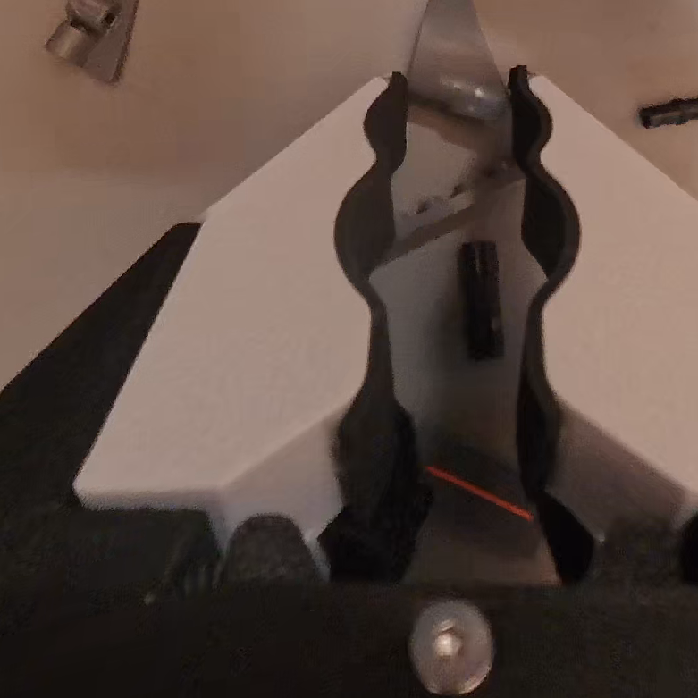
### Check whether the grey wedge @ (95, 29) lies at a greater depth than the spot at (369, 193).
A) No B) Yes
B

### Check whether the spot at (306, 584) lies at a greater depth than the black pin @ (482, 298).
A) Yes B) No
B

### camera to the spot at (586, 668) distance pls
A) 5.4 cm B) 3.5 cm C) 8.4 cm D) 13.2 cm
A

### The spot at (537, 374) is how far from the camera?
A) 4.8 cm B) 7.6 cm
B

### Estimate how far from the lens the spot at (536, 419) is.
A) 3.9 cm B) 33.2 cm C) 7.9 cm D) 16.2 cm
C

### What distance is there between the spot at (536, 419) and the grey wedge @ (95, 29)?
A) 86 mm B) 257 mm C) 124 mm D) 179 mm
C

